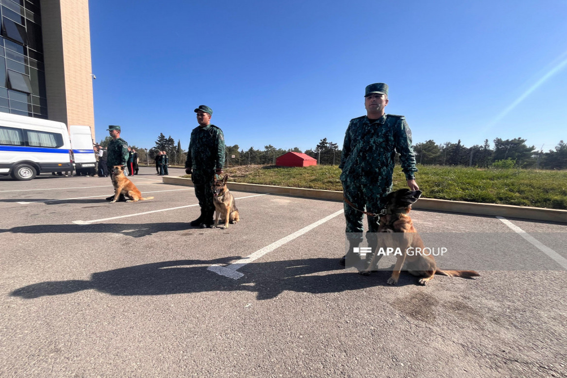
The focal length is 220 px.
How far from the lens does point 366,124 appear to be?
2.54 meters

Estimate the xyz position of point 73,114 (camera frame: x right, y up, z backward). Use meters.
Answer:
(-20.37, 7.23, -20.67)

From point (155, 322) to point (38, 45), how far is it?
31.8 meters

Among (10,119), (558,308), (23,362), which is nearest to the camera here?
(23,362)

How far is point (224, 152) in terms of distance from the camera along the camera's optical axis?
13.1 ft

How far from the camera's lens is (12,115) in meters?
9.89

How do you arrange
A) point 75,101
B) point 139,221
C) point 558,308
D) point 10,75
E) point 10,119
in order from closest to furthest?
point 558,308, point 139,221, point 10,119, point 10,75, point 75,101

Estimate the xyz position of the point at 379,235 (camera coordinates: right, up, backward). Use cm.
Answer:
(105, -51, -241)

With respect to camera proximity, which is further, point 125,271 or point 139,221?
point 139,221

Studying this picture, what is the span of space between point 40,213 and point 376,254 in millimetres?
6454

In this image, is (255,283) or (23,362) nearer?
(23,362)

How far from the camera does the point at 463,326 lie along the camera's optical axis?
1754mm

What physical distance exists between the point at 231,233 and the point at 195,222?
92 cm

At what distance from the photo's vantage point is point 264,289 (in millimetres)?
2179

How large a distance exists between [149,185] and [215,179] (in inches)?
301

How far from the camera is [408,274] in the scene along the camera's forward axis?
264 centimetres

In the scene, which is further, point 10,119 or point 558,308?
point 10,119

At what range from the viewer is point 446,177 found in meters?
8.22

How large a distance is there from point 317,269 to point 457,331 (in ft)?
4.34

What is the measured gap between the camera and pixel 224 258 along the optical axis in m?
2.85

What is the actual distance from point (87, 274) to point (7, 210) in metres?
4.53

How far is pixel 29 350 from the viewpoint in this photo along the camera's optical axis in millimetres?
1366

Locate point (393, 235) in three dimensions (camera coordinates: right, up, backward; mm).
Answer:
(1147, -479, -2299)
